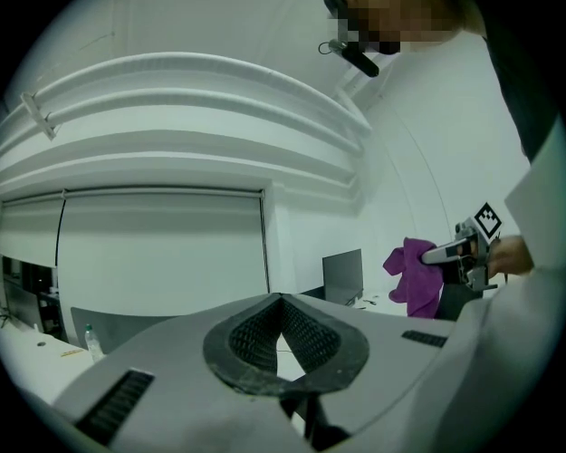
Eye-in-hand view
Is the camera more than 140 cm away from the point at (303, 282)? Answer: no
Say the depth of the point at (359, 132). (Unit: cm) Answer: 80.3 cm
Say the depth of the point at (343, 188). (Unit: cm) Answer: 142.8 cm
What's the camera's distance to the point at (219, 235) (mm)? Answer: 898 mm
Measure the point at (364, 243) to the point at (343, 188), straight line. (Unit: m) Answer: 0.639 m
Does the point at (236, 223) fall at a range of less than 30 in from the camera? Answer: no
